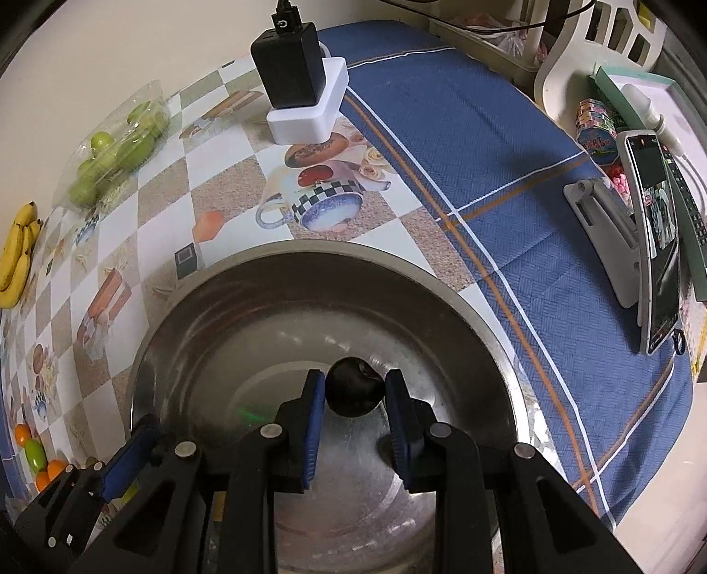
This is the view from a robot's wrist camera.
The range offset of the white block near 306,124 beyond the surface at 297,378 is 3.8 cm.
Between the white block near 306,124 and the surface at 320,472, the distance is 24.2 cm.
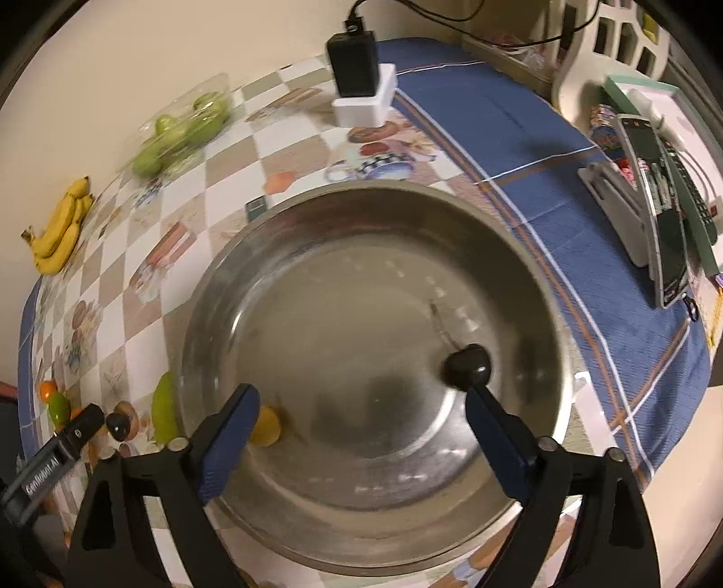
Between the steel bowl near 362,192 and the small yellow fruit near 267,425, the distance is 15.5 cm.
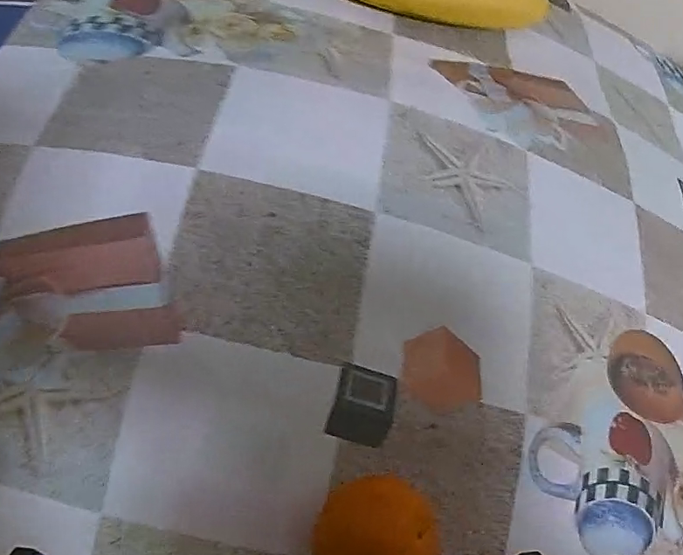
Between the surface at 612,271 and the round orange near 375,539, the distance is 16.9 cm.
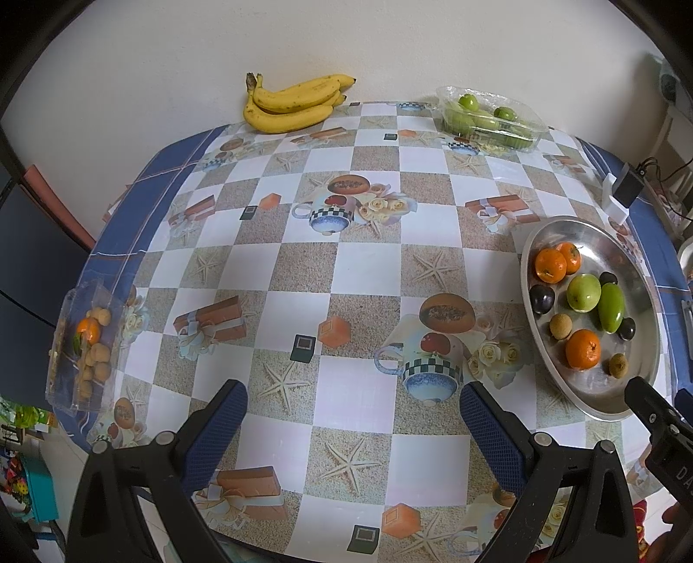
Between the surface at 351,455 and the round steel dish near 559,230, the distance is 32.5 cm.
